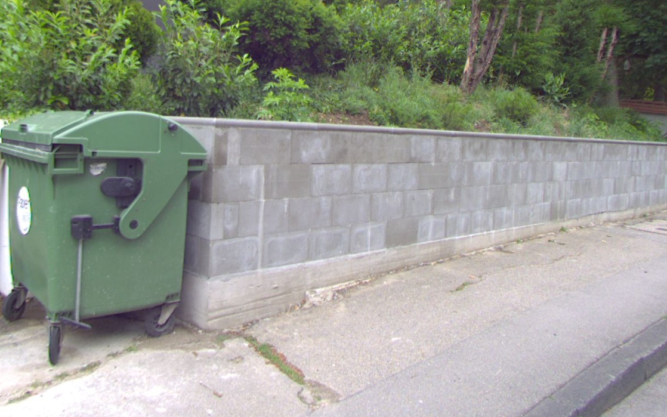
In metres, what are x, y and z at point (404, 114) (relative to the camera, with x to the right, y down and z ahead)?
(0.91, -1.19, 7.85)

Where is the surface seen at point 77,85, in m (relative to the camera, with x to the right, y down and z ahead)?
(-2.10, -0.97, 4.60)

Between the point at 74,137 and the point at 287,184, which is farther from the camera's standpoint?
the point at 287,184

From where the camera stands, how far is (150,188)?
348cm

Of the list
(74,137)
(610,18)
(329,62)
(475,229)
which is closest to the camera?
(74,137)

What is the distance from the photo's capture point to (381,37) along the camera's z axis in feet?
36.0

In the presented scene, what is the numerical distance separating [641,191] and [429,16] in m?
5.05

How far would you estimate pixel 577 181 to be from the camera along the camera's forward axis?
27.9 ft

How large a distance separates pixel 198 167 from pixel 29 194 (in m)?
1.07

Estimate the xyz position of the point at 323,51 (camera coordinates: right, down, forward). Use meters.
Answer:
(-0.16, -2.49, 9.59)

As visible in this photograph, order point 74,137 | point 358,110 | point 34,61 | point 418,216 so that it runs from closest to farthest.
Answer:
point 74,137 → point 34,61 → point 418,216 → point 358,110

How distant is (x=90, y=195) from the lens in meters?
3.33

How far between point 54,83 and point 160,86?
1.28 metres

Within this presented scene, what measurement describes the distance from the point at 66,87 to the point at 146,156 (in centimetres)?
159

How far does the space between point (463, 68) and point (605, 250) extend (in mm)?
6057

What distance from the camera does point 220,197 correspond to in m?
4.03

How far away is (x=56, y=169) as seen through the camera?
3.13 meters

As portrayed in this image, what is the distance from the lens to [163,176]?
355cm

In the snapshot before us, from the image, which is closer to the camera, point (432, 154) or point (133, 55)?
point (133, 55)

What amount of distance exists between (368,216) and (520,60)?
29.9 feet

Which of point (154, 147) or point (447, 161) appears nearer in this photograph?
point (154, 147)

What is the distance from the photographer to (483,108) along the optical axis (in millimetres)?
10646

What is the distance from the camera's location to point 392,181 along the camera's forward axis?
548 cm
